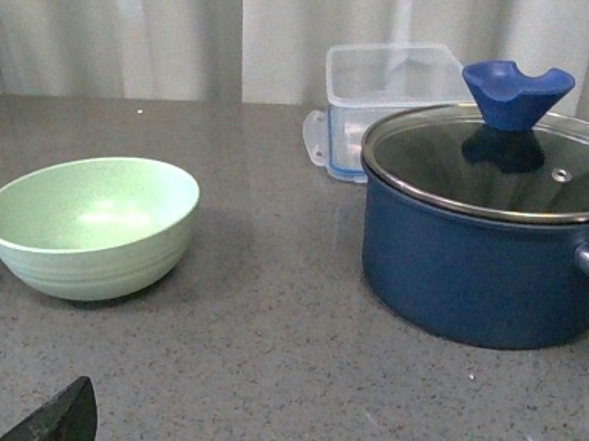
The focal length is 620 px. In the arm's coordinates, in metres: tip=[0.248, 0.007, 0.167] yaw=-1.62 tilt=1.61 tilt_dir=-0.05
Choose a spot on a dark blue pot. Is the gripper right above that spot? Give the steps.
Dark blue pot: pixel (504, 242)
Where the gripper would land: below the image
Offset right in the image ≈ 0.095 m
Offset up in the image ≈ 0.189 m
Image right, in the arm's axes = (cos(yaw), sin(yaw)) = (cos(-1.62), sin(-1.62)) = (-0.049, -0.999)
Image up, in the arm's axes = (-sin(yaw), cos(yaw)) = (0.999, -0.049)
Move = offset right · image right + offset up · image up = 0.095 · (-0.049, -0.999) + 0.189 · (0.999, -0.049) = (0.184, -0.104) m
Target = tip + move = (0.248, 0.007) + (0.184, -0.104) = (0.432, -0.097) m
Length of the move = √(0.184² + (-0.104)²) = 0.211 m
Lined up (within 0.02 m)? 0.211 ≥ 0.02, so no
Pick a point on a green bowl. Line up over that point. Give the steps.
Green bowl: pixel (93, 223)
Where the gripper would land: below the image
Offset right in the image ≈ -0.149 m
Offset up in the image ≈ 0.315 m
Image right, in the arm's axes = (cos(yaw), sin(yaw)) = (cos(-1.62), sin(-1.62)) = (-0.049, -0.999)
Image up, in the arm's axes = (-sin(yaw), cos(yaw)) = (0.999, -0.049)
Move = offset right · image right + offset up · image up = -0.149 · (-0.049, -0.999) + 0.315 · (0.999, -0.049) = (0.322, 0.133) m
Target = tip + move = (0.248, 0.007) + (0.322, 0.133) = (0.570, 0.140) m
Length of the move = √(0.322² + 0.133²) = 0.348 m
Lined up to begin with (within 0.02 m)? 0.348 ≥ 0.02, so no
